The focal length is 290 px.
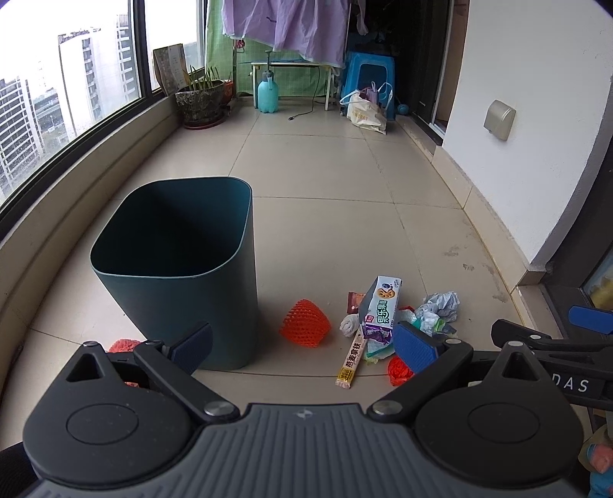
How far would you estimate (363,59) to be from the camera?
142.0 centimetres

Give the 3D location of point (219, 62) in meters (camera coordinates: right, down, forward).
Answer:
(-0.568, -1.328, 1.516)

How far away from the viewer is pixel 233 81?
1594mm

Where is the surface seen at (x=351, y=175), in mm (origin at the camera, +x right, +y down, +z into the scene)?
(187, -348, 1104)

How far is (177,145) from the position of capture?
1.270m

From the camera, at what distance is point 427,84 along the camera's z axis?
143.2cm

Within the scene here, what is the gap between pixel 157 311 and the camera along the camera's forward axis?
1.144 feet

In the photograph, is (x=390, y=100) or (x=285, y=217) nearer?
(x=285, y=217)

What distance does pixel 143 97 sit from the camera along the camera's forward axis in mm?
1092

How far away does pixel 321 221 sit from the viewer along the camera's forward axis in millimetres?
878

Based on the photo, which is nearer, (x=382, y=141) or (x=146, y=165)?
(x=146, y=165)

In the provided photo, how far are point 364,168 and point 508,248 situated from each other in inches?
26.11

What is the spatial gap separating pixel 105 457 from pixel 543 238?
0.932 meters

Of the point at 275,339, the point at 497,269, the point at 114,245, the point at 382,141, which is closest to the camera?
the point at 114,245

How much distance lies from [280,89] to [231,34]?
1.844 ft

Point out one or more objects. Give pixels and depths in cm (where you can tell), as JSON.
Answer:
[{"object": "plant pot", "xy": [201, 102], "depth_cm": 131.5}, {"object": "red plastic bag", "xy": [400, 369]}, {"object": "teal sprayer bottle", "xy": [267, 91], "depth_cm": 152.9}, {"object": "curved window sill", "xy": [76, 199]}, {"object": "dark teal waste bin", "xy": [180, 276]}, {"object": "orange foam net", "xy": [307, 324]}]

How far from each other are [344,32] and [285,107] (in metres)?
0.659

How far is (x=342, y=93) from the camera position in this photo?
1612 millimetres
